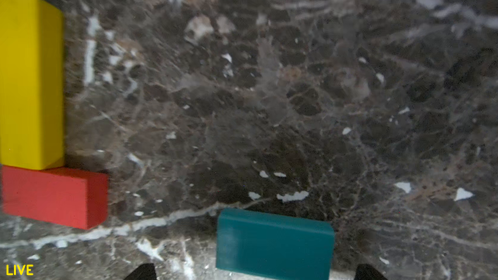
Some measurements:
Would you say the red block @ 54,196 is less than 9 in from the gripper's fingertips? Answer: Yes.
